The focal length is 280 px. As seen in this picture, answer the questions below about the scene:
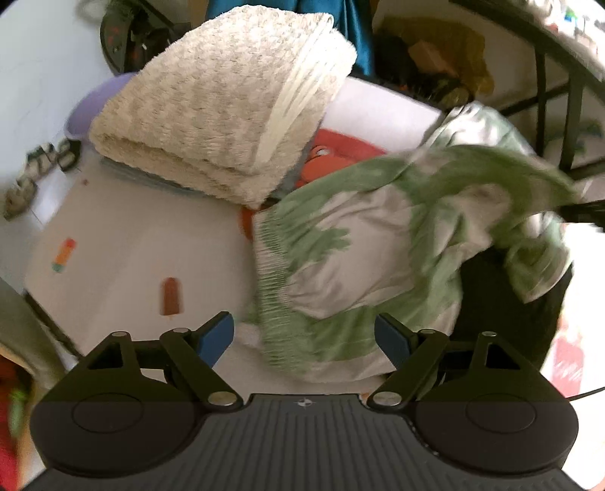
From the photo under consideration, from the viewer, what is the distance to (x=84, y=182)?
0.896 ft

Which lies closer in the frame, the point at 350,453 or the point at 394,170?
the point at 350,453

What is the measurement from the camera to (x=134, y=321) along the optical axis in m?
0.215

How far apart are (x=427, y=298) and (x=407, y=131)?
0.233 m

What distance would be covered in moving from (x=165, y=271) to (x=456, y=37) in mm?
959

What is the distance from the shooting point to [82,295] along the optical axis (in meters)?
0.219

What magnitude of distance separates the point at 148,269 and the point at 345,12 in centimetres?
51.1

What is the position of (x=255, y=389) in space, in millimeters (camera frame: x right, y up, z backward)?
(-39, -113, -202)

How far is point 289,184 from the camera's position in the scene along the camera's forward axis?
0.882 feet

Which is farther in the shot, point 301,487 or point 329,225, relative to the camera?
point 329,225

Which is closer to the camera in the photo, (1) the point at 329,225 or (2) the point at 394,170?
(1) the point at 329,225

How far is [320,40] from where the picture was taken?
315 millimetres

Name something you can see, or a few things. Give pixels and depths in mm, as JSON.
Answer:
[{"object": "black garment", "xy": [511, 302], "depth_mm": 217}, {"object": "folded cream towel", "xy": [227, 105], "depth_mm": 238}, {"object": "white tablecloth", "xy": [125, 264], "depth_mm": 236}]

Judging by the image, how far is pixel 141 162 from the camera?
0.798 ft

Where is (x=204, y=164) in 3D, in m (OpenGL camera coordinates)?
(-0.090, 0.074, -0.232)

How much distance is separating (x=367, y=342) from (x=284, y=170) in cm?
16.8

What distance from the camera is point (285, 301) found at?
0.220 metres

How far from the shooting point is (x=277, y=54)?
28.0 centimetres
